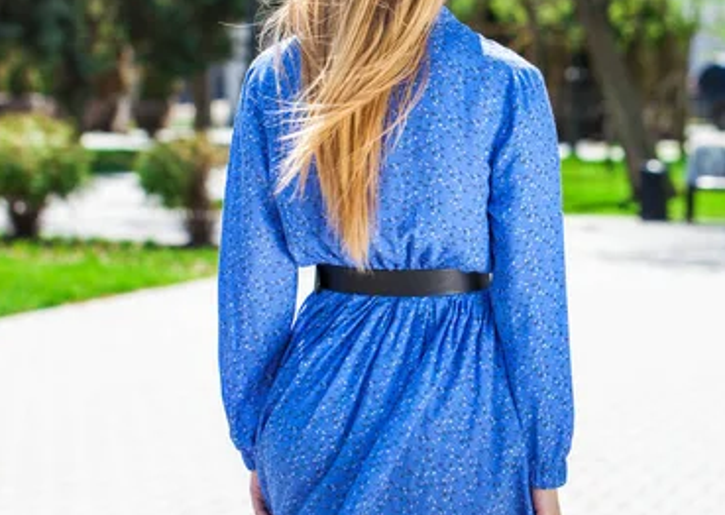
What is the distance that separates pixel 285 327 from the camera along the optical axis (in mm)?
3139

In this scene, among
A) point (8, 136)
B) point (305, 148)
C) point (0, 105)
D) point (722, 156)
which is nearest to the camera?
point (305, 148)

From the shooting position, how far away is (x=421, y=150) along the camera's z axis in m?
2.99

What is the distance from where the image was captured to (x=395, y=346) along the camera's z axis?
118 inches

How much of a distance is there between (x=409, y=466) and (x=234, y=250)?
46 cm

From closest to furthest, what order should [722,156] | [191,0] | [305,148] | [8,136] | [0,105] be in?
[305,148] < [8,136] < [722,156] < [191,0] < [0,105]

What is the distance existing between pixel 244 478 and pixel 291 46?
4.26 metres

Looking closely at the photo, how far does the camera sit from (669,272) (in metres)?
15.5

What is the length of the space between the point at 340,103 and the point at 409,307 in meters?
0.34

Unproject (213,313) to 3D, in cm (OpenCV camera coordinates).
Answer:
(-97, 36, 1261)

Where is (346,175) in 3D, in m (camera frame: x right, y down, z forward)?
(-0.02, -0.12, 2.96)

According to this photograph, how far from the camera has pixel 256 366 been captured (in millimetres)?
3124

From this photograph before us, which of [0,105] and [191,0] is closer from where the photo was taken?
[191,0]

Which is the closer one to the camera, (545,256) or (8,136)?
(545,256)

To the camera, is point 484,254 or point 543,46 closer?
point 484,254

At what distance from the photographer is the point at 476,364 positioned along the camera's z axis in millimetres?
3024

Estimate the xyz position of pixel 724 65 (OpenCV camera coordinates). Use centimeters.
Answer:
(1015, -538, 5435)

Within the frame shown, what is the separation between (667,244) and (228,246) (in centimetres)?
1529

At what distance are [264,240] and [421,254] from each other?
0.27 m

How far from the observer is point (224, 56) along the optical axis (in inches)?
1447

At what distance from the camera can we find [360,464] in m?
3.02

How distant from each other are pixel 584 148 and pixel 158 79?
39.9 feet

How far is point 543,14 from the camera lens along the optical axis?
37178 millimetres
